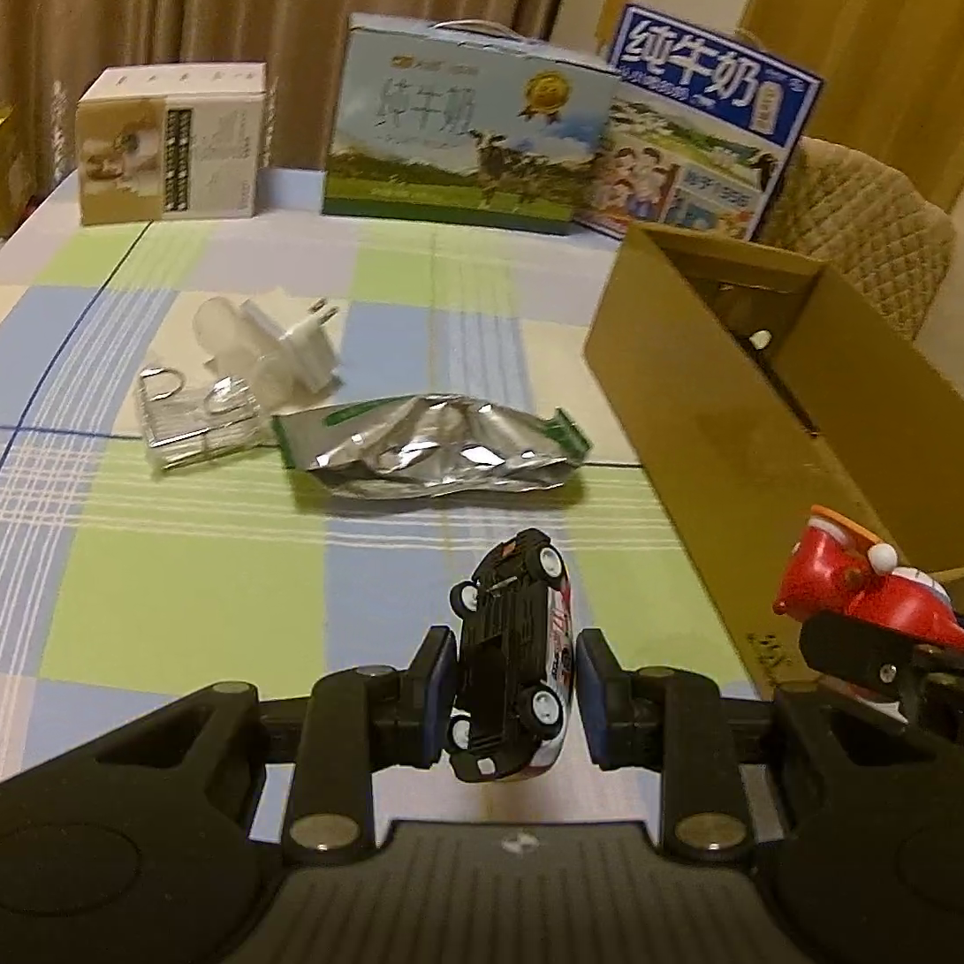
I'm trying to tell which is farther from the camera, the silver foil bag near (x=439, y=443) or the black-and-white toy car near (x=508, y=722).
silver foil bag

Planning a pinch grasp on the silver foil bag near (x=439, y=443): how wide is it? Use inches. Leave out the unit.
2

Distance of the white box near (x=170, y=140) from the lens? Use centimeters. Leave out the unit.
48

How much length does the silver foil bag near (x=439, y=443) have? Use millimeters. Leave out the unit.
181

